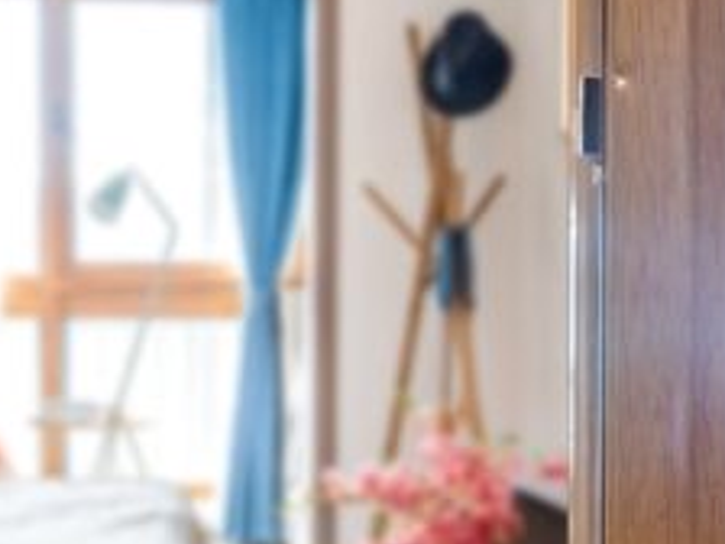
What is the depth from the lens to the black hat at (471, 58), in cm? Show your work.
Edges: (465, 9), (465, 118)
Actual size across the line of sight: about 32.7 cm
Size in the image = 118 - 9 = 109 px
Focal length: about 1330 px
Depth = focal length * actual size / size in the image = 1330 * 32.7 / 109 = 399.0 cm
